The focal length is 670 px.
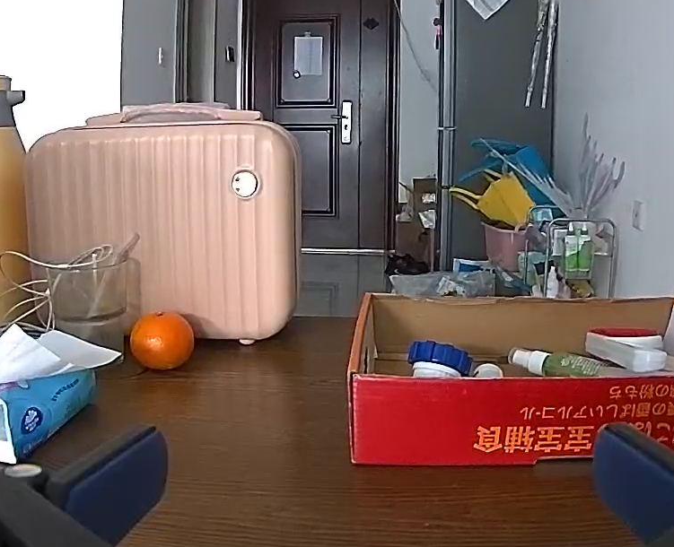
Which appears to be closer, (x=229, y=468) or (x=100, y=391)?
(x=229, y=468)

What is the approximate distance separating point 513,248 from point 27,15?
2.47m

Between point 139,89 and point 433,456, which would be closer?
point 433,456

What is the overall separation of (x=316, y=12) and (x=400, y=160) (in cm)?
130.0

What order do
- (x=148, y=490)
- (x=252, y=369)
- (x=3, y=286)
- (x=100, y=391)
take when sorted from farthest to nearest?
(x=3, y=286)
(x=252, y=369)
(x=100, y=391)
(x=148, y=490)

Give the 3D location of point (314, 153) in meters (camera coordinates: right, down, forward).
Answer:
(-0.174, -0.904, 5.037)

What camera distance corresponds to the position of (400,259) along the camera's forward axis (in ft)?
15.21

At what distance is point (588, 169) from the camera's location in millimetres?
2588

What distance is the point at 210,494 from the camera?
0.43m

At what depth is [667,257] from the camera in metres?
1.79

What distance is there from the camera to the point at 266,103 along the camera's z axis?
16.326ft

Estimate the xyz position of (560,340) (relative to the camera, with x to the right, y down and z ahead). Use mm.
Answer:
(230, 70, 667)

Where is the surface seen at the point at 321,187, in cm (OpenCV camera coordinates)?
(-11.8, -65.0, 508.8)

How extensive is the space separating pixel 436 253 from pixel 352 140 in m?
1.65

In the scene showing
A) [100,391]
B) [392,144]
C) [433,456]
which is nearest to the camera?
[433,456]

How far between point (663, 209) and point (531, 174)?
905 mm

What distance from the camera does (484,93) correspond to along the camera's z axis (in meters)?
3.17

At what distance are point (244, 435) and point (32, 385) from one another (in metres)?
0.18

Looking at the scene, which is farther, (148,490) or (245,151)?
(245,151)

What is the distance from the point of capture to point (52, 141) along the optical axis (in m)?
0.68

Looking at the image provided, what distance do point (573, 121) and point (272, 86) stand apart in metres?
2.74

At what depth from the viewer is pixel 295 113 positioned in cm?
497.5

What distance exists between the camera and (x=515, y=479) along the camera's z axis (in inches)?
17.50
